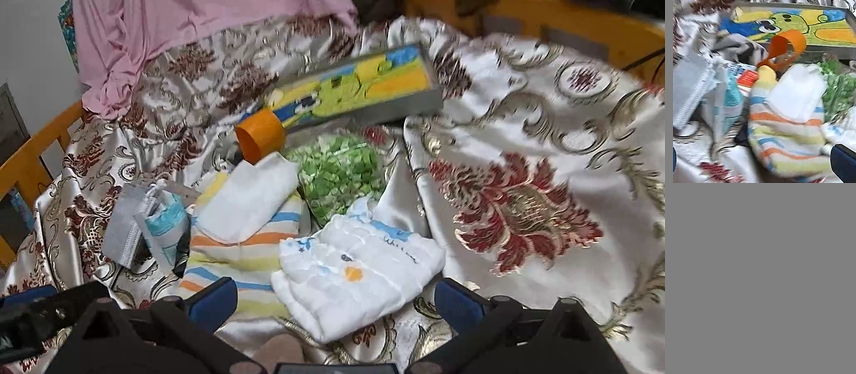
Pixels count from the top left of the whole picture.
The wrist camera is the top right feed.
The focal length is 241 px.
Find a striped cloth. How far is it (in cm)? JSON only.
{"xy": [785, 140], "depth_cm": 28.8}
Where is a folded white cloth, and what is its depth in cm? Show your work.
Position in the image: (798, 92)
Endpoints: (781, 77), (817, 105)
Apparent span = √((817 - 781)² + (105 - 77)²) = 46 px
Real span ≈ 6.4 cm
Distance from the camera = focal length · real span / apparent span = 241 · 6.4 / 46 = 33.5 cm
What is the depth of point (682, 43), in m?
0.50
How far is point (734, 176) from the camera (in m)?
0.25
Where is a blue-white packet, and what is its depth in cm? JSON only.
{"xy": [731, 101], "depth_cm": 27.4}
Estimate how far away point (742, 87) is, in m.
0.34
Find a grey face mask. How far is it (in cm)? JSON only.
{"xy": [683, 92], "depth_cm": 27.0}
